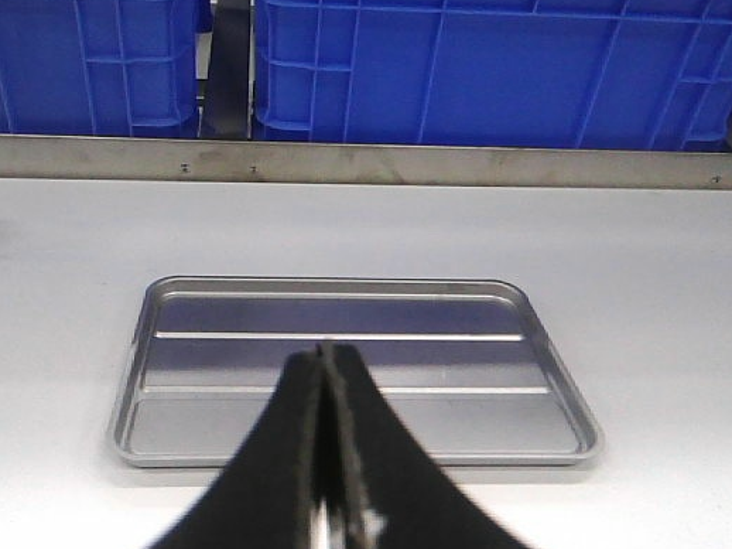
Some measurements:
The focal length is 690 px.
> Whether the grey metal tray located at 461,355 is to the gripper's right.
Yes.
> What depth would a depth sensor at the camera report for the grey metal tray located at 461,355, in centimeters?
39 centimetres.
